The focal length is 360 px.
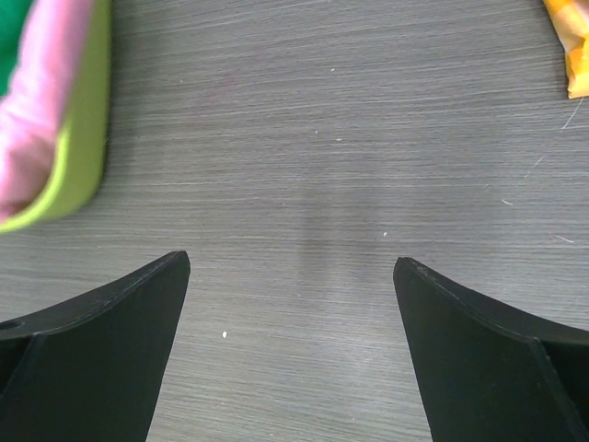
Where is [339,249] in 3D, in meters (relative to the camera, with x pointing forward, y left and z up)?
(0.311, -0.037, -0.025)

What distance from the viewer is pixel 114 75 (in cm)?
38.4

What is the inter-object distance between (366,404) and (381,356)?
4.2 cm

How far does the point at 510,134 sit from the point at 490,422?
0.261m

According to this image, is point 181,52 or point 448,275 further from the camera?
point 181,52

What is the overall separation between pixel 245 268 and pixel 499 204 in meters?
0.220

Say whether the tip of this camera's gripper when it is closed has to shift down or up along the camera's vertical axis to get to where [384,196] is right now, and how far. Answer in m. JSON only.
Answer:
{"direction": "up", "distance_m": 0.038}

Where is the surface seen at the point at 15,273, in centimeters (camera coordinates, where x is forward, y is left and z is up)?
(40.7, 32.0, -6.1)

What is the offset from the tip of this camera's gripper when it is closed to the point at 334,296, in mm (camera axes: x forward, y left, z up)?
(160, -36, -48)

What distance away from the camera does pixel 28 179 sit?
0.293 meters

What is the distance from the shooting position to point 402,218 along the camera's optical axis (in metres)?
0.298

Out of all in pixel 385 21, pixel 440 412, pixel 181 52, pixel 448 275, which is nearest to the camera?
pixel 440 412

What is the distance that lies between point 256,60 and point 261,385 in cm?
30.1

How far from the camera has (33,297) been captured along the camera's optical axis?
0.398 m

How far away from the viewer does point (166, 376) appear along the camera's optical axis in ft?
1.145

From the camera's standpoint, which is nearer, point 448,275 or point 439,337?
point 439,337

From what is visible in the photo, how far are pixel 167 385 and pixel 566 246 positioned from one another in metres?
0.364

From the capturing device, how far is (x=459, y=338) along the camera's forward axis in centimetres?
9.1

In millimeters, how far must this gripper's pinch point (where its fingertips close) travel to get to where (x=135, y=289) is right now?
64

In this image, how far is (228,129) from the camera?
345 millimetres

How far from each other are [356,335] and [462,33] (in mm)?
264

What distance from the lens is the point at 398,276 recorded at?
144mm

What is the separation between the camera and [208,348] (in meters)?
0.338

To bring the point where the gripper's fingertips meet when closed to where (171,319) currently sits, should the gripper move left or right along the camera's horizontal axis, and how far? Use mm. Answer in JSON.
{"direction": "left", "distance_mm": 43}

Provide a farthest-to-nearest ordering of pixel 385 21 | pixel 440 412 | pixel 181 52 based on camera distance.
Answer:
1. pixel 181 52
2. pixel 385 21
3. pixel 440 412

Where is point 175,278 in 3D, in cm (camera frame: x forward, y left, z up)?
(13.4, 4.5, -2.2)

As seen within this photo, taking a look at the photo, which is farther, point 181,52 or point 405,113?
point 181,52
